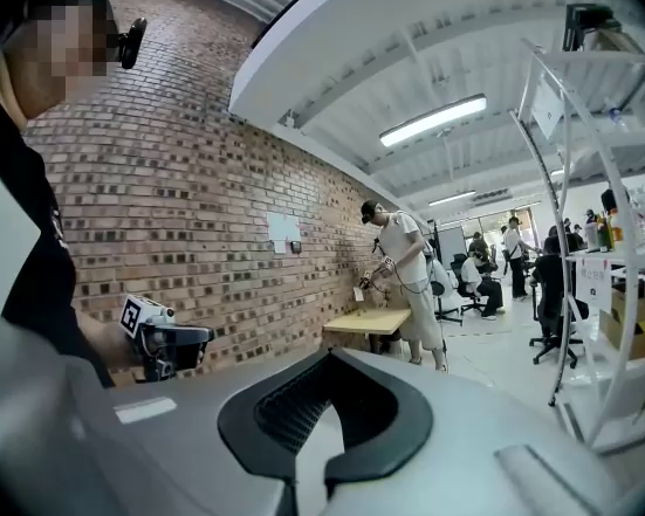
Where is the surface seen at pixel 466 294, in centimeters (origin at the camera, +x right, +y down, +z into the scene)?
(253.9, 63.0, 255.0)

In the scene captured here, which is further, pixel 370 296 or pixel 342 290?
pixel 370 296

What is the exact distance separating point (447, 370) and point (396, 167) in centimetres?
315.5

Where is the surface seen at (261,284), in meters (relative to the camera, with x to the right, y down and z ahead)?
(-0.396, 0.173, 1.113)

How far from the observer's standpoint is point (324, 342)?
1413mm

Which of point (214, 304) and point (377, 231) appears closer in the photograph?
point (214, 304)

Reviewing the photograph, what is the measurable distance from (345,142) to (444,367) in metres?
2.88

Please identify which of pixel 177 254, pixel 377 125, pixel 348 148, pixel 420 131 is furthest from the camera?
pixel 348 148

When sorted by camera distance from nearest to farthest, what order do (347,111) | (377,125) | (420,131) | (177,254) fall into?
(177,254) < (420,131) < (347,111) < (377,125)

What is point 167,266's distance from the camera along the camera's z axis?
739 millimetres

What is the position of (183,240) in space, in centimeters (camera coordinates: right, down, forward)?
(-74.2, -9.7, 81.3)

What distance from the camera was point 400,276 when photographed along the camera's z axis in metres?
1.40

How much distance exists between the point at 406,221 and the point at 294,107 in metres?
1.61

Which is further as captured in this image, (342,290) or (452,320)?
(452,320)

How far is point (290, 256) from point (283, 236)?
159 millimetres

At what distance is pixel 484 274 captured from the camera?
2.53 m

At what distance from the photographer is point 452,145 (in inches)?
83.91

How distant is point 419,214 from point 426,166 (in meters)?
1.59

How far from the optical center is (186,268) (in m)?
0.81

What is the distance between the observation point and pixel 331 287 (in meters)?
1.61

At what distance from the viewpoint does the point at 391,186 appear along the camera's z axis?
11.665 feet

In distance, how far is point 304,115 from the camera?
5.146 ft

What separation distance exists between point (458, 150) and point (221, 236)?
3.55 metres
